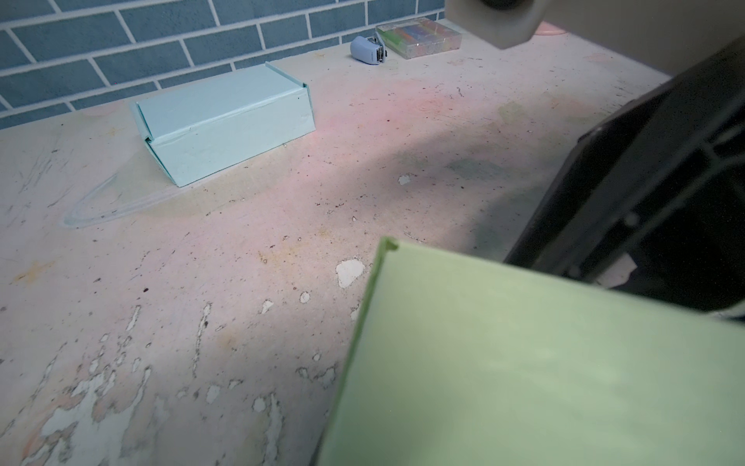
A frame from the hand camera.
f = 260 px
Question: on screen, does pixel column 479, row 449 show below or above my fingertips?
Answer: below

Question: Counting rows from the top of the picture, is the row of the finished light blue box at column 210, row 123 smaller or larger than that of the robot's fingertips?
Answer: smaller

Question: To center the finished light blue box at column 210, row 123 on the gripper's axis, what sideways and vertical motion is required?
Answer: left 13.2 cm, up 8.1 cm

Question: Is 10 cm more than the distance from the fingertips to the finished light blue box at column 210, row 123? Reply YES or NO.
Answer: NO

